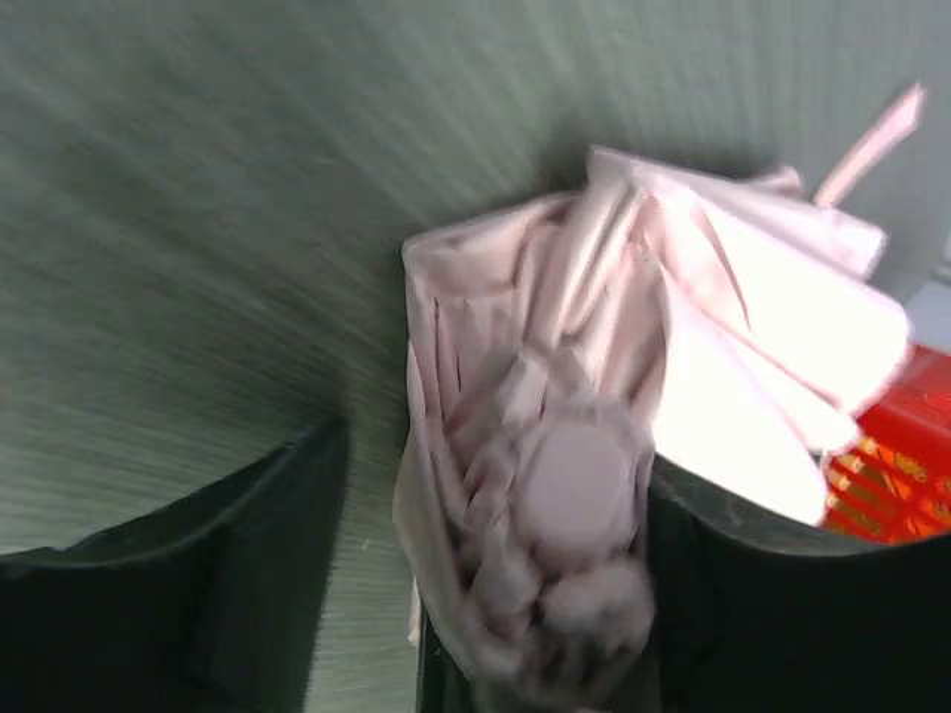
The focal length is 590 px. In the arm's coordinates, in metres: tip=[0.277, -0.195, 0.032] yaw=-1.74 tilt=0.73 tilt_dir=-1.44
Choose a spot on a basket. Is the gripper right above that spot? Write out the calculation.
Basket: at (889, 486)
Where the gripper would land: (409, 383)
Offset right in the picture ≈ 0.263 m
Offset up in the picture ≈ -0.162 m
Picture right, in the arm's axes = (cos(yaw), sin(yaw)) = (cos(-1.74), sin(-1.74)) = (-0.168, -0.986)
Picture up, in the arm's axes = (-sin(yaw), cos(yaw)) = (0.986, -0.168)
Move = offset right × picture right + offset up × picture up = 0.263 × (-0.168, -0.986) + (-0.162) × (0.986, -0.168) = (-0.204, -0.232) m
New position = tip + move = (0.277, -0.195) + (-0.204, -0.232) = (0.073, -0.427) m
Length of the move = √((-0.204)² + (-0.232)²) = 0.309 m
Lined up (within 0.02 m)? 0.309 ≥ 0.02, so no
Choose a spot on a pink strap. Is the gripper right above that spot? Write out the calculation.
Pink strap: at (896, 125)
Where the gripper would land: (409, 383)
Offset right in the picture ≈ 0.331 m
Offset up in the picture ≈ 0.010 m
Picture right, in the arm's axes = (cos(yaw), sin(yaw)) = (cos(-1.74), sin(-1.74)) = (-0.168, -0.986)
Picture up, in the arm's axes = (-sin(yaw), cos(yaw)) = (0.986, -0.168)
Move = offset right × picture right + offset up × picture up = 0.331 × (-0.168, -0.986) + 0.010 × (0.986, -0.168) = (-0.046, -0.328) m
New position = tip + move = (0.277, -0.195) + (-0.046, -0.328) = (0.231, -0.523) m
Length of the move = √((-0.046)² + (-0.328)²) = 0.331 m
Lined up (within 0.02 m)? 0.331 ≥ 0.02, so no
